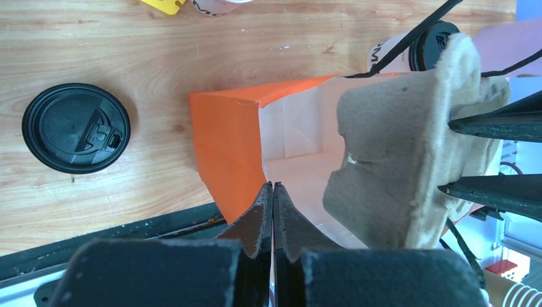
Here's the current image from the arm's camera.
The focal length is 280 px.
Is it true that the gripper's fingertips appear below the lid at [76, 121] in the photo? yes
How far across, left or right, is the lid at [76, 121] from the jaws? left 20.8 cm
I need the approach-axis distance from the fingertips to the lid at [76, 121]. 12.7 cm
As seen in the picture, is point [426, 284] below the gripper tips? yes
